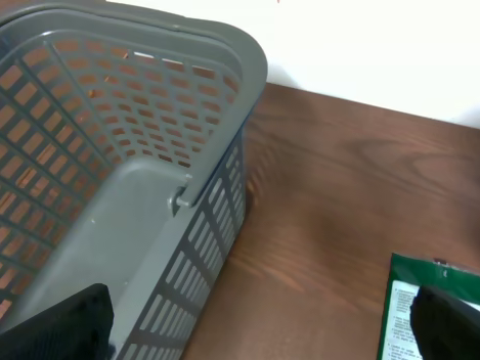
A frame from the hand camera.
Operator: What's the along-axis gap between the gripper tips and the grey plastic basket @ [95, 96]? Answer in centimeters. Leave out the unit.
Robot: 36.5
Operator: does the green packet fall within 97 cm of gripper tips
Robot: yep
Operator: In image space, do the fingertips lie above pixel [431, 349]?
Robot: yep
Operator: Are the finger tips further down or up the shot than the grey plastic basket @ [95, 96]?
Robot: down
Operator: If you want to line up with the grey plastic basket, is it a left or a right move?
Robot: left
